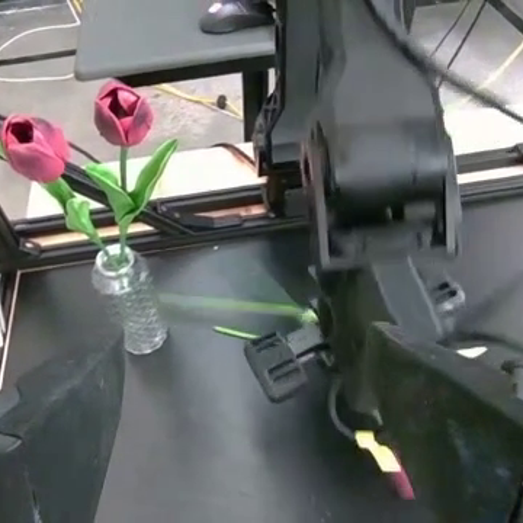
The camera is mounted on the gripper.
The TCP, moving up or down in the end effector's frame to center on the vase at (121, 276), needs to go 10cm down.
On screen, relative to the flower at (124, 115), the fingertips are lower.
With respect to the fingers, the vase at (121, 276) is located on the left.
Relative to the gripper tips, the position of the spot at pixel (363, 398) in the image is lower.
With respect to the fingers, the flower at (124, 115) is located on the left.
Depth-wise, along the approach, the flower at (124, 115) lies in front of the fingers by 18cm.
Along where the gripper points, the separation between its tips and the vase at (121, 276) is 29cm.
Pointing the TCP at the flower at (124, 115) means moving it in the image up.
